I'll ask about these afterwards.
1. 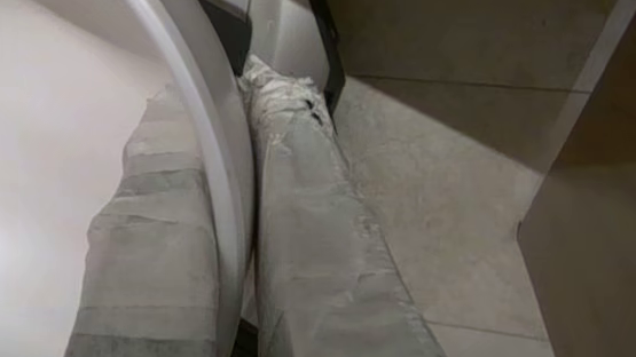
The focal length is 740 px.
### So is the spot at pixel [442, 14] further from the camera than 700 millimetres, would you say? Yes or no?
yes

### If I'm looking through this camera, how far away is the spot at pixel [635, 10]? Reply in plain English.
Measured from the camera, the spot at pixel [635, 10] is 941 millimetres away.

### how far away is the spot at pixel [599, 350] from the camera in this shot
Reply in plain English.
The depth of the spot at pixel [599, 350] is 621 millimetres.

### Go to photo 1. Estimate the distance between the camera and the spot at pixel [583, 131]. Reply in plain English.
The spot at pixel [583, 131] is at a depth of 896 millimetres.

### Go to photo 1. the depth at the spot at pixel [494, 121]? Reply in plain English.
The distance from the camera to the spot at pixel [494, 121] is 992 millimetres.

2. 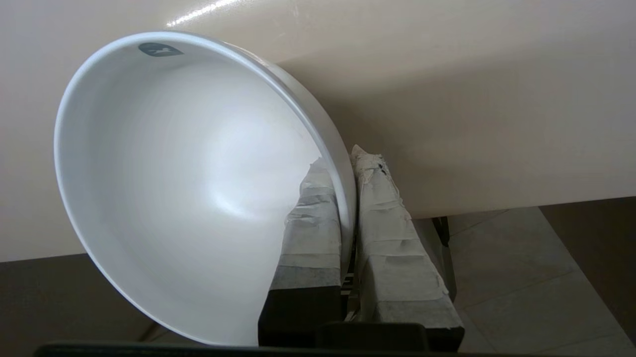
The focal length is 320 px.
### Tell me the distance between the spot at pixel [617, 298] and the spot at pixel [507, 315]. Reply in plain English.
Straight-line distance, the spot at pixel [617, 298] to the spot at pixel [507, 315]: 978 millimetres.

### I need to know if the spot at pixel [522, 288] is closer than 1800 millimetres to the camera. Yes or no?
yes

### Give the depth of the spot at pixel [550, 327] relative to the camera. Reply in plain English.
From the lens, the spot at pixel [550, 327] is about 1268 millimetres away.

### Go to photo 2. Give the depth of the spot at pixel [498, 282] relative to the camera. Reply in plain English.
From where the picture was taken, the spot at pixel [498, 282] is about 1254 millimetres away.

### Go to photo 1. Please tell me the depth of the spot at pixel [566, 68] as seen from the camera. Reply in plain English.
Seen from the camera, the spot at pixel [566, 68] lies at a depth of 966 millimetres.

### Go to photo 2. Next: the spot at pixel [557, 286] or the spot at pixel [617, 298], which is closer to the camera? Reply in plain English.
Measured from the camera, the closer of the spot at pixel [557, 286] and the spot at pixel [617, 298] is the spot at pixel [617, 298].

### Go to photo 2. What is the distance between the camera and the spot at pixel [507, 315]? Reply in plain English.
The depth at the spot at pixel [507, 315] is 1297 millimetres.

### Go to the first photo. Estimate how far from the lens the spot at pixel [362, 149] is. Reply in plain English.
Looking through the camera, the spot at pixel [362, 149] is about 1015 millimetres away.

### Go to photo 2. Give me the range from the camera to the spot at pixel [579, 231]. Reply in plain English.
The distance between the lens and the spot at pixel [579, 231] is 525 millimetres.

